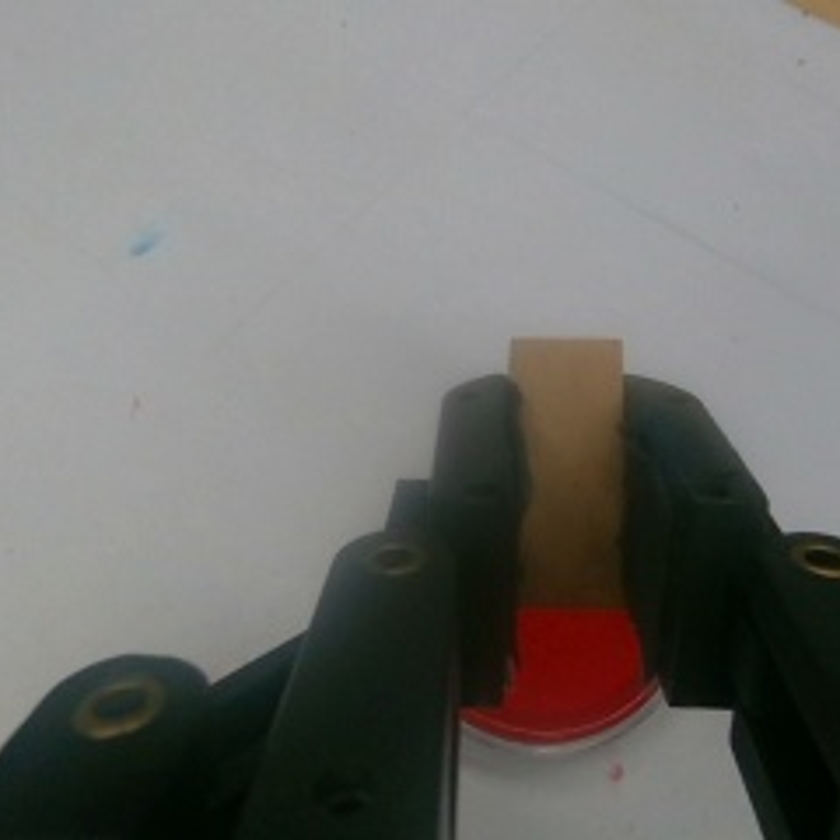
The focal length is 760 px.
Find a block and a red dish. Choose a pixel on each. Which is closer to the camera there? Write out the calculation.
Block: pixel (568, 435), depth ≈ 10.2 cm
Red dish: pixel (565, 673), depth ≈ 18.1 cm
Compare the depths: 10.2 < 18.1
Closer to the camera: block
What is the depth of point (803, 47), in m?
0.32
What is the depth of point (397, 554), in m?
0.07
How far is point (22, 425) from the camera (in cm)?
21.4
